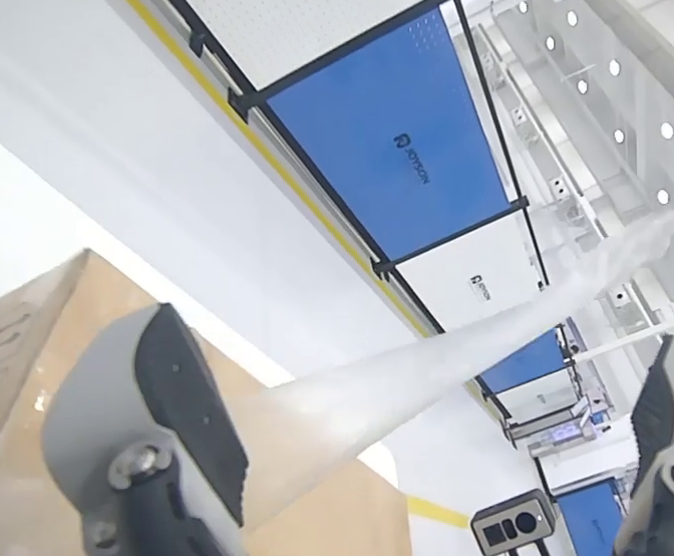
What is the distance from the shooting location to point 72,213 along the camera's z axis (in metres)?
0.442

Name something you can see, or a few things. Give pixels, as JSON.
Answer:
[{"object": "loose tape", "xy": [413, 378]}]

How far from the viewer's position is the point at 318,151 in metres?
2.641

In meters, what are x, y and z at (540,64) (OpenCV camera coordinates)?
(3.718, -3.961, 8.580)

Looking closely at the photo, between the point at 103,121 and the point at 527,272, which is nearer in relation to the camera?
the point at 103,121

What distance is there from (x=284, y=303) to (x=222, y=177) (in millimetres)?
564

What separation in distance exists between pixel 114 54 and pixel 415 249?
2.048 meters

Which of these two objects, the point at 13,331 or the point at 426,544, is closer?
the point at 13,331

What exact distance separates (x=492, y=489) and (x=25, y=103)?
401.8 cm

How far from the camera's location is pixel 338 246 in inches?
116.39

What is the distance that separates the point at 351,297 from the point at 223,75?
1.274m

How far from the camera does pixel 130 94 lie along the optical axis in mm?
1737

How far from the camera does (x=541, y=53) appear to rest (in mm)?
8583

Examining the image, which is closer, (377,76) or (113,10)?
(113,10)

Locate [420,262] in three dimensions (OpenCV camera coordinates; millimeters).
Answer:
(595, -110, 3360)

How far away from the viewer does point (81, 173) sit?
1.393 m

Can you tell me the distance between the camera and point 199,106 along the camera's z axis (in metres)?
2.134

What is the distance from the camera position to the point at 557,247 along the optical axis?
7378mm
